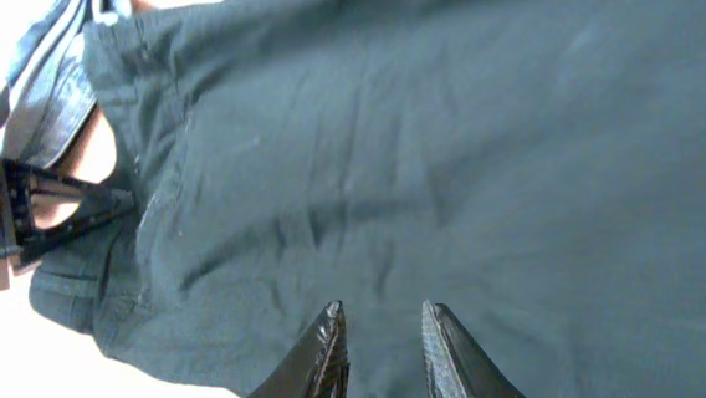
Q1. Give me the depth of the dark cloth seen at x=474, y=129. Roughly is fine. Answer in a sentence.
A1. The estimated depth of the dark cloth seen at x=474, y=129 from the camera is 18cm.

Q2. Please report the left/right offset of the dark cloth seen at x=474, y=129 from the gripper. Roughly is fine. Answer in a sentence.
A2. Measured sideways from the fingers, the position of the dark cloth seen at x=474, y=129 is 4cm to the right.

Q3. Which way, up or down in the wrist camera picture, should the jaws move so they point straight at the dark cloth seen at x=474, y=129? Answer in a sentence.
A3. For the jaws to point directly at the dark cloth seen at x=474, y=129, the camera frame direction is up.

